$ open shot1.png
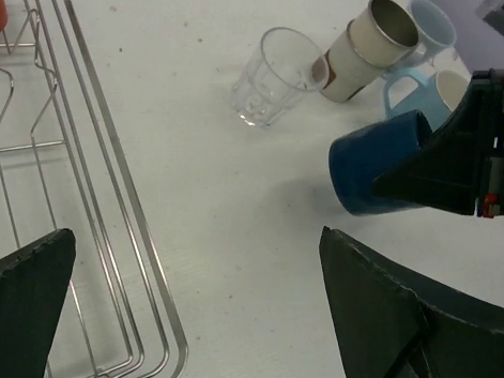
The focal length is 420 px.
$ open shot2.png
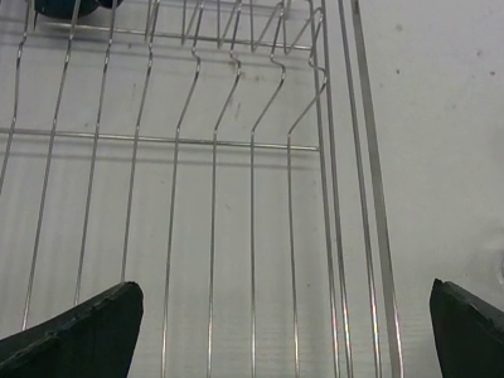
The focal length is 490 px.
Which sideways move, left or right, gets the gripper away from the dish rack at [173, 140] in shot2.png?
right
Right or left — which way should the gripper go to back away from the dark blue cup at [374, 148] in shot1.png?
left
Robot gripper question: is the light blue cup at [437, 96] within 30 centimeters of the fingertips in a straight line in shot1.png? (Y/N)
N
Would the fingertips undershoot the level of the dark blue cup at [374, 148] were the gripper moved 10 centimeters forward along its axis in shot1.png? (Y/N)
Y
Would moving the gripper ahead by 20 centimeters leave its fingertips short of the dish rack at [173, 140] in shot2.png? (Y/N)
Y
